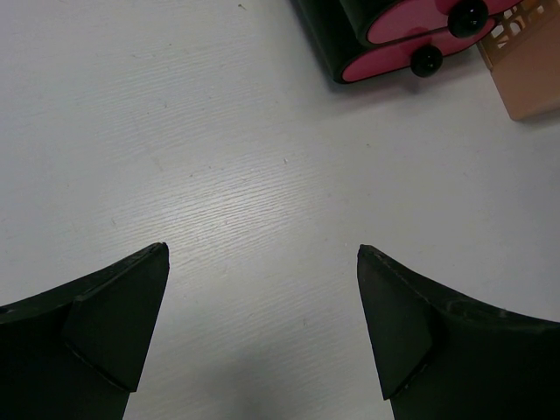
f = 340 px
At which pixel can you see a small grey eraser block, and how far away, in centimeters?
small grey eraser block not found
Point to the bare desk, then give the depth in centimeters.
(246, 175), 32.6 centimetres
